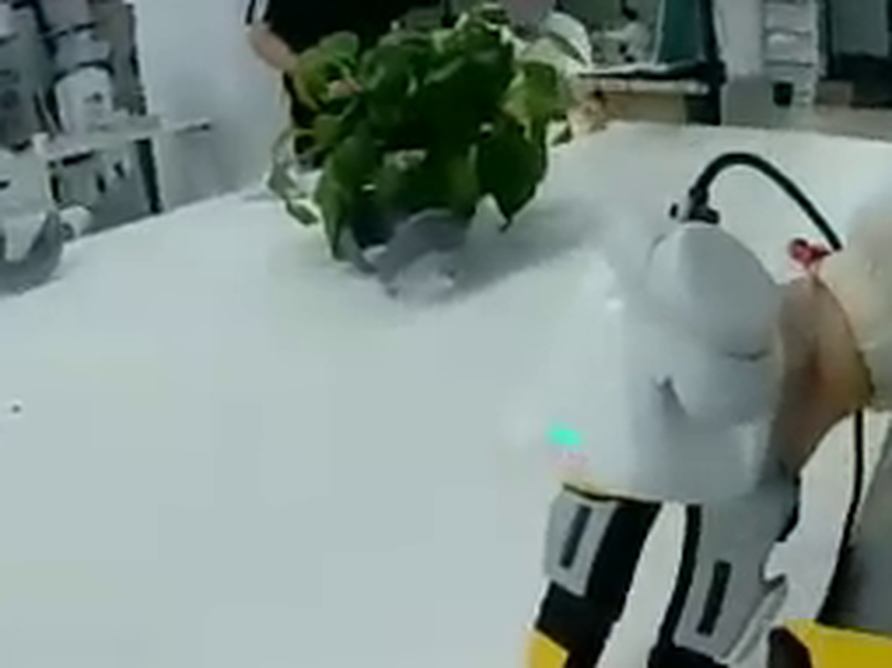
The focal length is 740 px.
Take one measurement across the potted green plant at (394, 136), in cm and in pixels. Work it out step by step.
Physical size ≈ 38.8 cm
Opposite edges: (273, 167), (568, 92)
Size in the image = √((568 − 273)² + (167 − 92)²) = 304 px
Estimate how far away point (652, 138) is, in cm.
150.8
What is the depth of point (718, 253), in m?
0.172
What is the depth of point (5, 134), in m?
3.028
